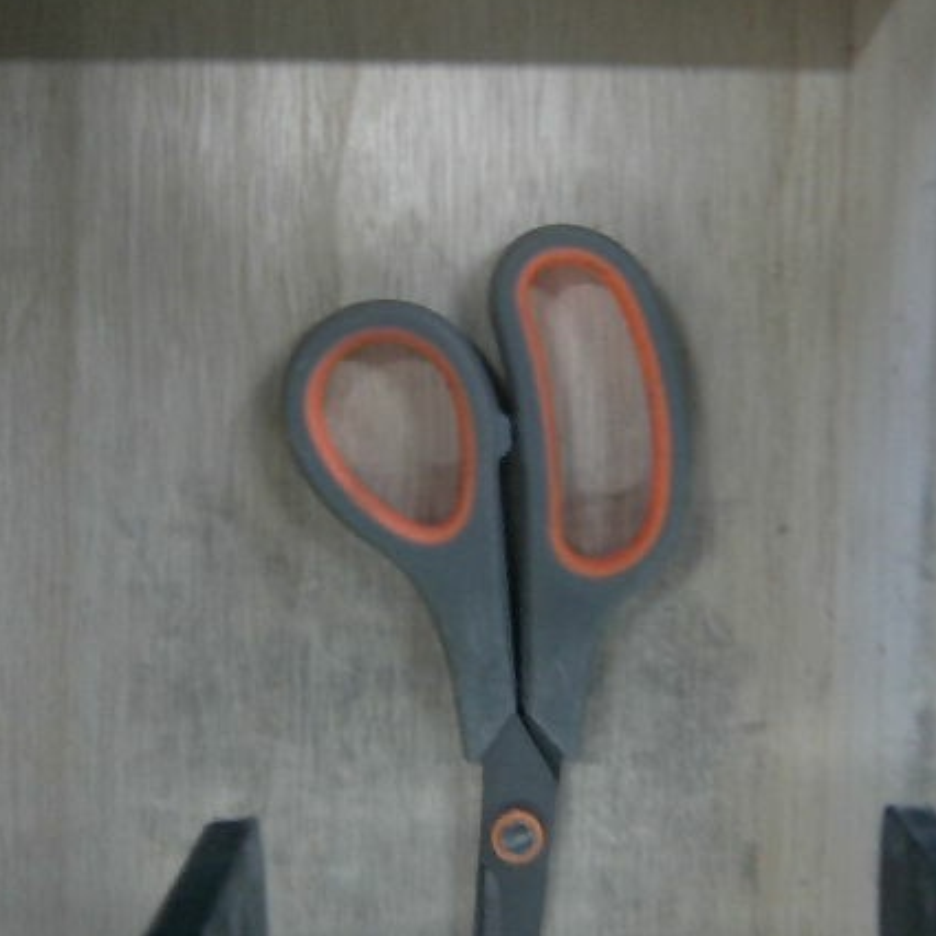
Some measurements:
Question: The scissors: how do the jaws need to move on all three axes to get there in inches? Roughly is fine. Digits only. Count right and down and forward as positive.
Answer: (0, -1, 2)

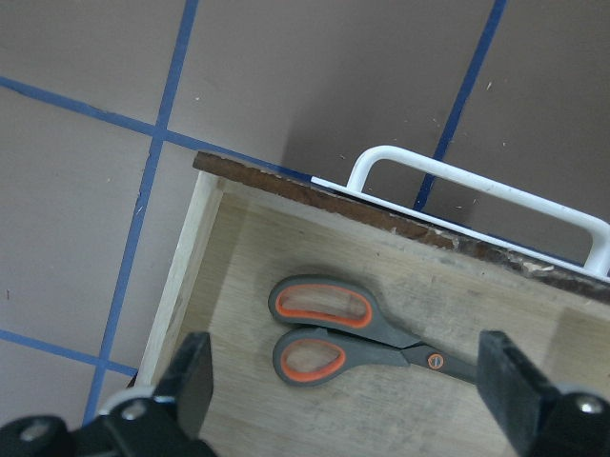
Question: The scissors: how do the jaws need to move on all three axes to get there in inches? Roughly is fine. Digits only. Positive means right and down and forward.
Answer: (0, 3, 5)

